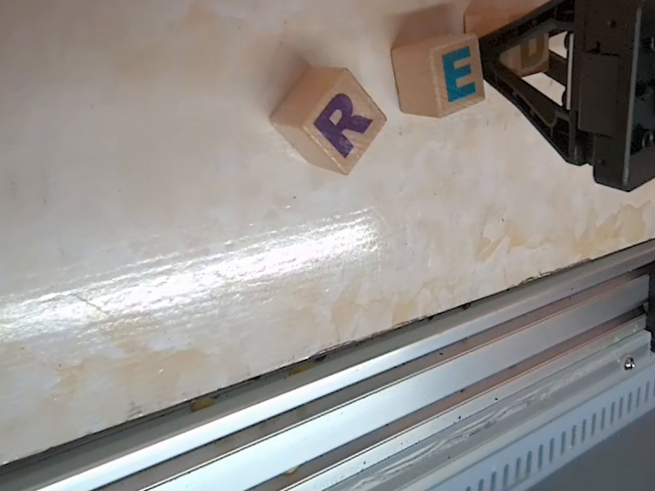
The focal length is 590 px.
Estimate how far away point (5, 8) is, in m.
0.187
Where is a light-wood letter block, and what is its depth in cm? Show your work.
Position in the image: (438, 66)
Edges: (396, 83), (480, 69)
Size in the image = sqrt((480 - 396)^2 + (83 - 69)^2) = 85 px
Physical size: about 3.8 cm
Distance from the camera = focal length * physical size / size in the image = 590 * 3.8 / 85 = 26.4 cm
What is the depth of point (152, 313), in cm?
22.9
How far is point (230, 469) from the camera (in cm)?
26.3
